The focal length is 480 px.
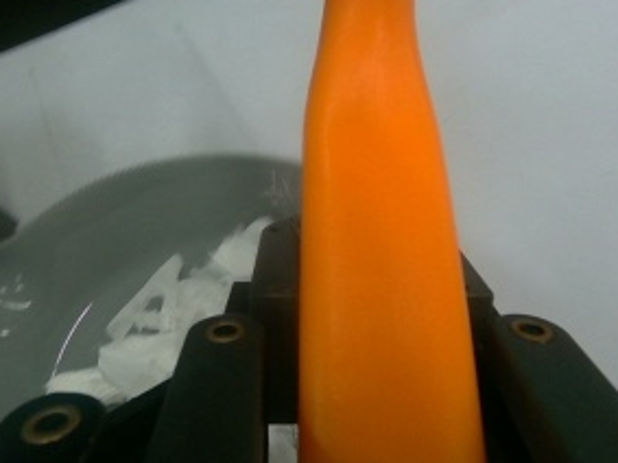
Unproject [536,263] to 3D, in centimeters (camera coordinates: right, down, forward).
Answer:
(8.5, 1.2, 17.8)

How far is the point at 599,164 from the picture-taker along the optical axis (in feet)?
0.639

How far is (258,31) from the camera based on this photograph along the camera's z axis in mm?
273

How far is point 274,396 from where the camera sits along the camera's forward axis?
3.03 inches

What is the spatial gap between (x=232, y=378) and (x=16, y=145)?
0.833 ft

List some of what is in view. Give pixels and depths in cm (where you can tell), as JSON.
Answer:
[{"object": "pan", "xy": [75, 239]}, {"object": "orange handle", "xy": [381, 239], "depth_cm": 7.6}]

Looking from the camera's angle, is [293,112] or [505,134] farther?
[293,112]

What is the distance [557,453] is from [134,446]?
5.3cm

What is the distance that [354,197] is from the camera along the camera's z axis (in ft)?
0.260

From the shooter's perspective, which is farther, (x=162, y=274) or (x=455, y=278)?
(x=162, y=274)

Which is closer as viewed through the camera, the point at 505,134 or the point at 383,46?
the point at 383,46

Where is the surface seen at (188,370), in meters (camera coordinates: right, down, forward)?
(-0.016, 0.019, 0.065)

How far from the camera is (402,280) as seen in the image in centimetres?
7.3

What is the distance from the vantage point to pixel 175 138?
0.792 feet

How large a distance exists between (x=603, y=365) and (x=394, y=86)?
12.9cm

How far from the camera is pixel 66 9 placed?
12.81 inches

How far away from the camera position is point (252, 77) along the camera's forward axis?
256 millimetres
